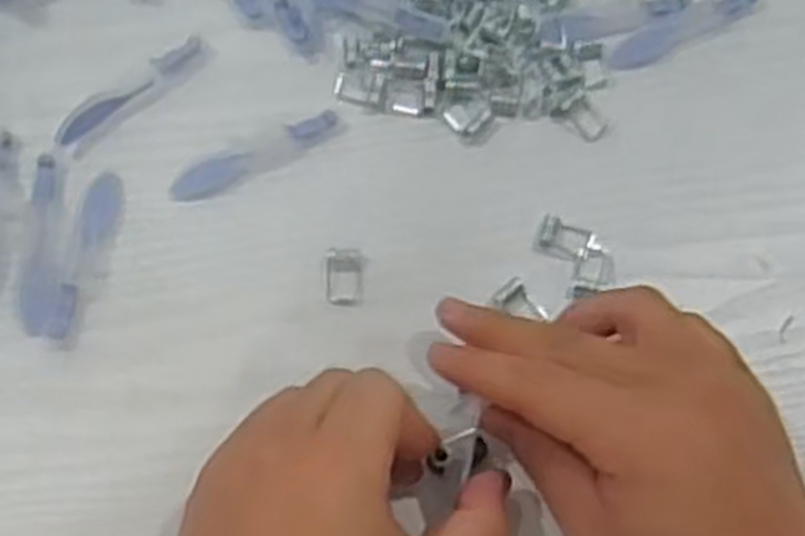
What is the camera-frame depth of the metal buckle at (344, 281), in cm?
44.6
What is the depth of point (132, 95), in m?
0.466
